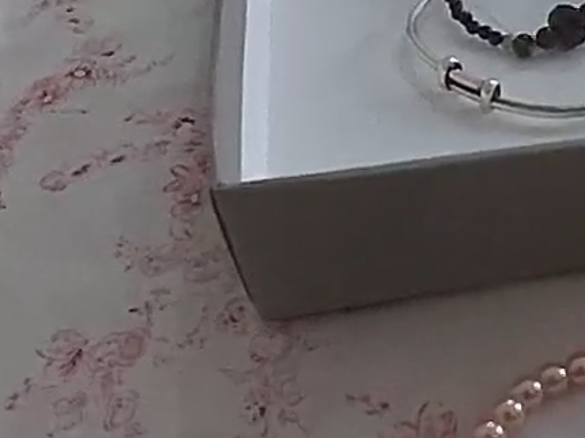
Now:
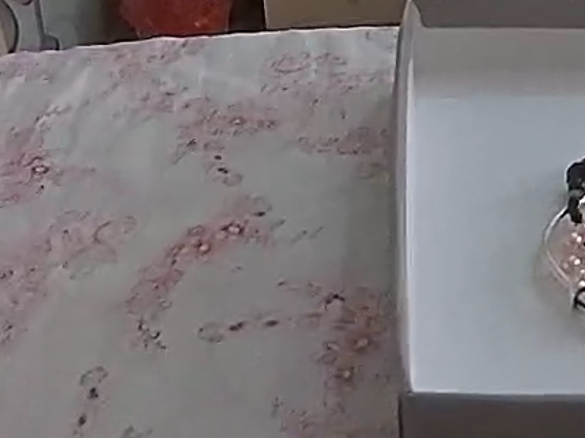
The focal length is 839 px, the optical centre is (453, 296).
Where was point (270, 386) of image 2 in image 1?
[114, 226]
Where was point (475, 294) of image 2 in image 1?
[337, 92]
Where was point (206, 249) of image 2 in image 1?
[51, 99]
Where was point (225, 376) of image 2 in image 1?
[68, 223]
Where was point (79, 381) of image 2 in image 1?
out of view
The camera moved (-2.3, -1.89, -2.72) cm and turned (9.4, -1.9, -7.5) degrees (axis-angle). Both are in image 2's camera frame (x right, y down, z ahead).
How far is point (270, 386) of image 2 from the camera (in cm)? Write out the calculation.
In image 1: (114, 226)
Lens distortion: too large to triangulate
Estimated depth ≈ 20.7 cm
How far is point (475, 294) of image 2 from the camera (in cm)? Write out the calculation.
In image 1: (337, 92)
Lens distortion: too large to triangulate
Estimated depth ≈ 23.1 cm
